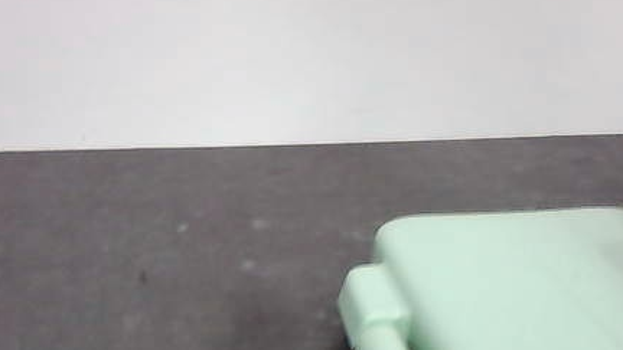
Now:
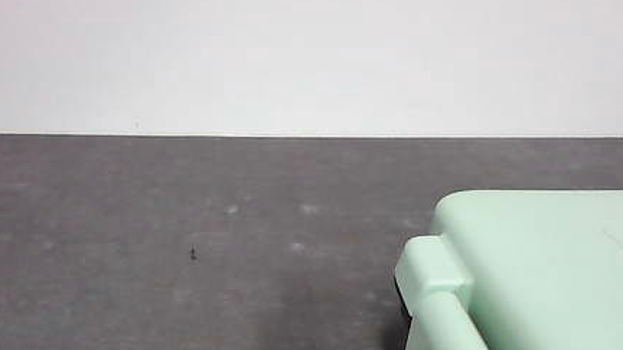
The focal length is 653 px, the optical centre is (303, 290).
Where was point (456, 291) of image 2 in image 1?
[395, 325]
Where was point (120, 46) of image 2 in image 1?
[62, 61]
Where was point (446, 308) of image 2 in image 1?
[385, 343]
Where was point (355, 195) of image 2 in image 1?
[305, 207]
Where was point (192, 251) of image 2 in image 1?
[142, 274]
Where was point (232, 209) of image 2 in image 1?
[182, 227]
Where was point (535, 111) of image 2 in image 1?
[479, 114]
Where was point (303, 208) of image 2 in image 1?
[254, 223]
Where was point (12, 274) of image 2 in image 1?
out of view
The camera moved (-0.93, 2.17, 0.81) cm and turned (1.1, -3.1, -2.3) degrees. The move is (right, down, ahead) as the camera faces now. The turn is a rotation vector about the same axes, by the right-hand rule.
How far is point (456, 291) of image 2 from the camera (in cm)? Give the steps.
Same point in image 1: (395, 325)
Lens distortion: small
Corrected for the turn = (395, 325) rotated by (-1.1, 3.1, 2.3) degrees = (430, 342)
Disparity in y = 342 - 291 = 51 px
Pixels from centre = 342 - 290 = 52 px
Depth = (focal length * move down - pixels from centre * move ahead) / disparity = (653 * 2.17 - 52 * 0.81) / 51 = (1417.01 - 42.12) / 51 = 1374.89 / 51 = 27.0 cm
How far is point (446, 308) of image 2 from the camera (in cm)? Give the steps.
Same point in image 1: (385, 343)
Lens distortion: small
Corrected for the turn = (385, 343) rotated by (-1.1, 3.1, 2.3) degrees = (419, 360)
Disparity in y = 360 - 308 = 52 px
Pixels from centre = 360 - 290 = 70 px
Depth = (focal length * move down - pixels from centre * move ahead) / disparity = (653 * 2.17 - 70 * 0.81) / 52 = (1417.01 - 56.7) / 52 = 1360.31 / 52 = 26.2 cm
